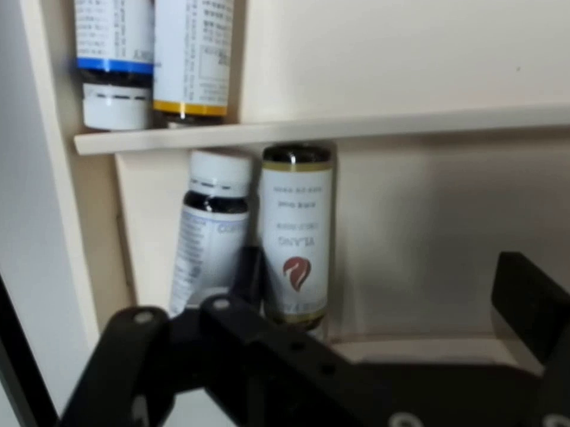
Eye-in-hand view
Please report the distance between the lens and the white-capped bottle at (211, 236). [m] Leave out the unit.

0.151

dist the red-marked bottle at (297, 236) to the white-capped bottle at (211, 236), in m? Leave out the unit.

0.030

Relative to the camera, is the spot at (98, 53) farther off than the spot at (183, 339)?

Yes.

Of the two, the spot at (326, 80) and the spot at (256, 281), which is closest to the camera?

spot at (256, 281)

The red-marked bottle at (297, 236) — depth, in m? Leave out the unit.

0.145

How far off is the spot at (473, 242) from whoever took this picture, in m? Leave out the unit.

0.165

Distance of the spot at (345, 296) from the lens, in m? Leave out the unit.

0.175

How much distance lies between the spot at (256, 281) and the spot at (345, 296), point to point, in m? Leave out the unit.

0.054

